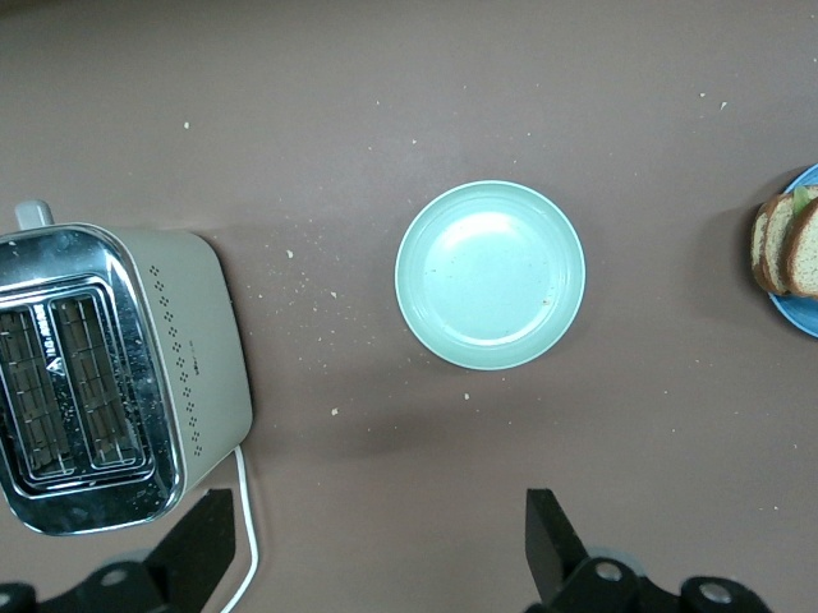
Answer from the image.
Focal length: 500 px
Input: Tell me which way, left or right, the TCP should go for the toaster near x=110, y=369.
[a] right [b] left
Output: b
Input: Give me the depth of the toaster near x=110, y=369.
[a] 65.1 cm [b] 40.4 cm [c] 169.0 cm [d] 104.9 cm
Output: b
